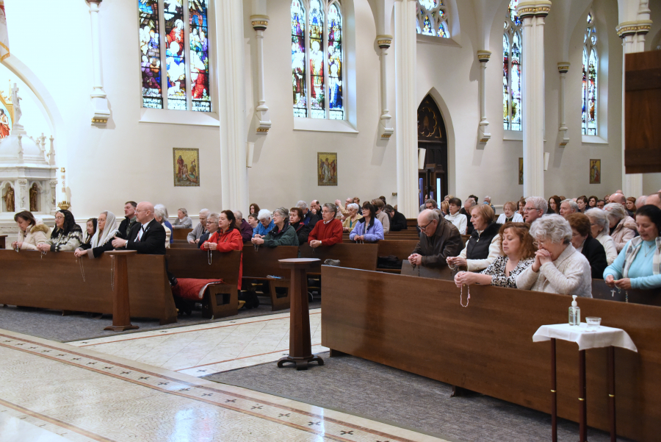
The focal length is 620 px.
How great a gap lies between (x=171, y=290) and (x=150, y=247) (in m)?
0.56

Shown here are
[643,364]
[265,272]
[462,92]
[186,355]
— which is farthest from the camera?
[462,92]

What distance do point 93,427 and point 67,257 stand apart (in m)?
4.53

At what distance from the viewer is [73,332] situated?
6703 millimetres

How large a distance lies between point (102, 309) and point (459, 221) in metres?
5.24

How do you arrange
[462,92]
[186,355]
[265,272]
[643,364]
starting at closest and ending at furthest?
[643,364] → [186,355] → [265,272] → [462,92]

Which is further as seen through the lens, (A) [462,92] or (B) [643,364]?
(A) [462,92]

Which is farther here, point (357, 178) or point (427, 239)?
point (357, 178)

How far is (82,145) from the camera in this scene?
13.4 m

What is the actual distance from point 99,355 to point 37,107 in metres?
9.41

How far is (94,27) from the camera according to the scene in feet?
44.0

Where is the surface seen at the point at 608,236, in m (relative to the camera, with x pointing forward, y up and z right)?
(5.42, -0.13, 2.42)

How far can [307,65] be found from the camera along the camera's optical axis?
54.4ft

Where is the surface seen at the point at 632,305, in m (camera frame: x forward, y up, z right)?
(3.13, -0.42, 1.52)

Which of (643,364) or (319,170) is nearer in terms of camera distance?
(643,364)

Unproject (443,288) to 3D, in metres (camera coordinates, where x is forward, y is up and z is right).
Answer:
(4.27, -0.46, 0.78)

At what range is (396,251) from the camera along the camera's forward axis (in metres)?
8.42

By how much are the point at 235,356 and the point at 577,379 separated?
9.94 ft

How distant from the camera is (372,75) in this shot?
56.7 feet

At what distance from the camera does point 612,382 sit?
310cm

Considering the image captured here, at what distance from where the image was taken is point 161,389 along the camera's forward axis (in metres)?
4.47

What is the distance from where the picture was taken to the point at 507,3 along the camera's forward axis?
19078 millimetres

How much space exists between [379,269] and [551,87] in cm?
1555
